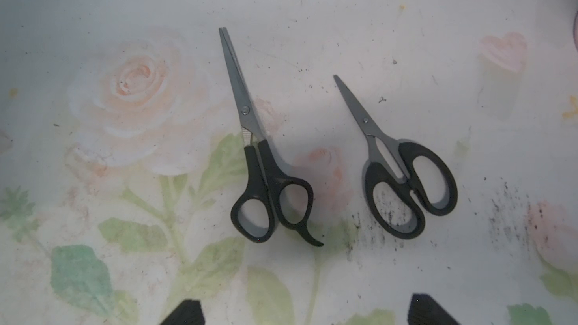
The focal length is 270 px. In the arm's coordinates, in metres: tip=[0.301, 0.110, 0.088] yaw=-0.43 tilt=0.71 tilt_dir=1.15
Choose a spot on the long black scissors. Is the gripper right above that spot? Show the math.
Long black scissors: pixel (267, 179)
Spot straight below the gripper: (299, 271)
Error right in the picture ≈ -0.021 m
Error up in the picture ≈ 0.054 m
Picture right, in the arm's axes = (cos(yaw), sin(yaw)) = (cos(-0.43), sin(-0.43)) = (0.909, -0.417)
Picture up, in the arm's axes = (-sin(yaw), cos(yaw)) = (0.417, 0.909)
Move = error right × picture right + error up × picture up = -0.021 × (0.909, -0.417) + 0.054 × (0.417, 0.909) = (0.003, 0.058) m
Target = tip + move = (0.301, 0.110) + (0.003, 0.058) = (0.304, 0.168) m
Length of the move = √(0.003² + 0.058²) = 0.058 m
Lined up (within 0.02 m)? 0.058 ≥ 0.02, so no
